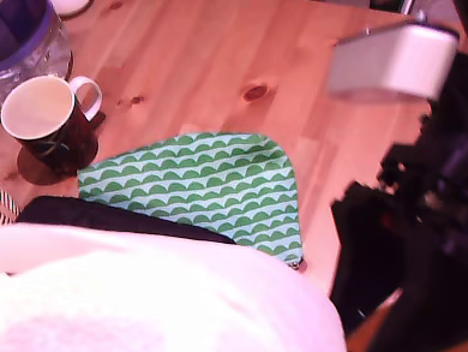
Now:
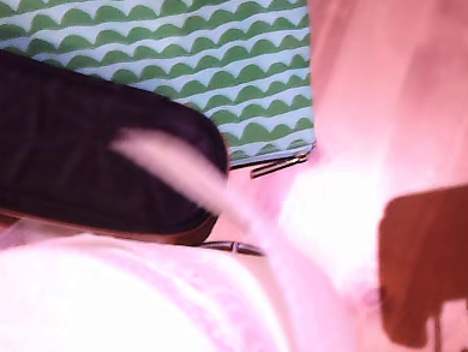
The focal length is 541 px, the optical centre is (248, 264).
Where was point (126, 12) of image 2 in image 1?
[186, 186]
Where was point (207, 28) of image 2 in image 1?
[234, 192]
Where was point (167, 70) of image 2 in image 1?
[210, 217]
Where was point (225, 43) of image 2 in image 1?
[244, 200]
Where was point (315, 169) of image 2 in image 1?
[303, 275]
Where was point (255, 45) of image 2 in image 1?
[262, 200]
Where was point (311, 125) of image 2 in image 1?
[299, 246]
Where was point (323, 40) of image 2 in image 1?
[308, 197]
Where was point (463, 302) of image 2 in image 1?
out of view
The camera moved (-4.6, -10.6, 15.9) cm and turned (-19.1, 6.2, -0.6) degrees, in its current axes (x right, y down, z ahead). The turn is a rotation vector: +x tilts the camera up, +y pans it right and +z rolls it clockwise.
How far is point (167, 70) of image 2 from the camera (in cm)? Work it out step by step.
Match in image 1: (210, 217)
Lens distortion: small
Without the rotation = (210, 217) rotated by (19.1, -6.2, 0.6) degrees = (145, 19)
Parallax in y = 19 - 70 = -51 px
Pixels from centre = 19 - 264 = -245 px
Depth = (focal length × move down - pixels from centre × move ahead) / parallax = (541 × (-10.6) - (-245) × 15.9) / (-51) = (-5734.6 - (-3895.5)) / (-51) = -1839.1 / (-51) = 36.1 cm
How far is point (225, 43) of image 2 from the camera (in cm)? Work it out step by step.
Match in image 1: (244, 200)
Lens distortion: small
Without the rotation = (244, 200) rotated by (19.1, -6.2, 0.6) degrees = (183, 0)
Parallax in y = 0 - 43 = -43 px
Pixels from centre = 0 - 264 = -264 px
Depth = (focal length × move down - pixels from centre × move ahead) / parallax = (541 × (-10.6) - (-264) × 15.9) / (-43) = (-5734.6 - (-4197.6)) / (-43) = -1537 / (-43) = 35.7 cm
